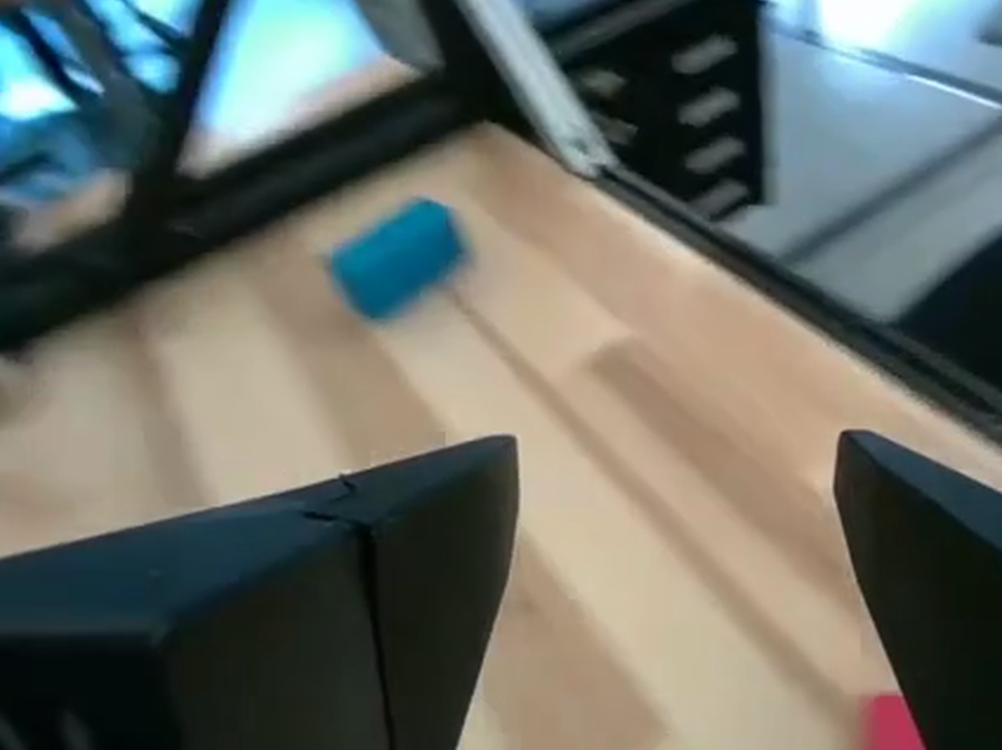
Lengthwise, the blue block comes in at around 62 mm.
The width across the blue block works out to 38 mm.
